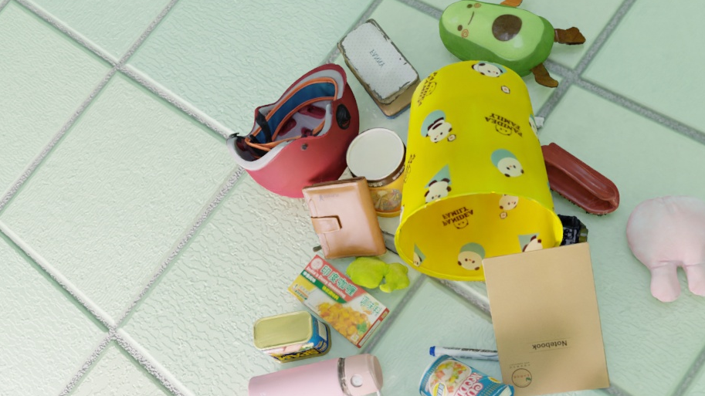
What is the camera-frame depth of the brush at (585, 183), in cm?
106.8
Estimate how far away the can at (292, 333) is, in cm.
110.0
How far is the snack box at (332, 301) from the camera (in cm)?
113.0
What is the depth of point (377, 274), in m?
1.10
